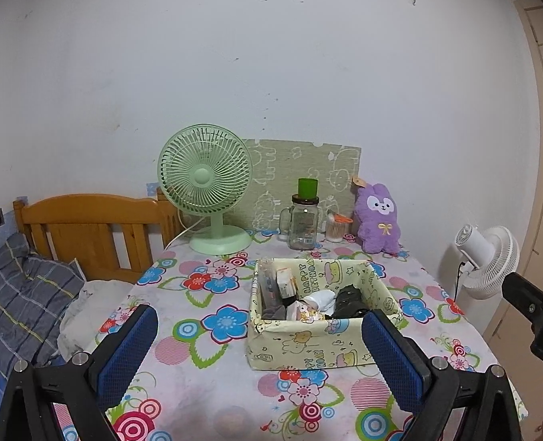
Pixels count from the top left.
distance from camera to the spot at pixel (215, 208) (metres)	0.558
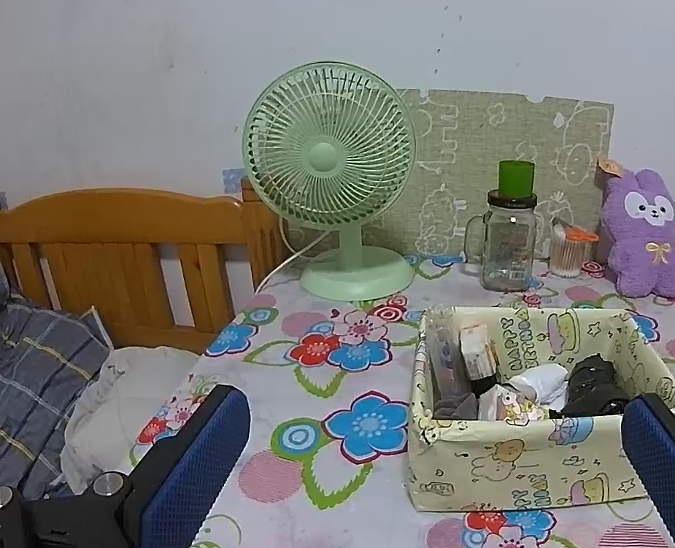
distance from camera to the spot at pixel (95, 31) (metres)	0.746
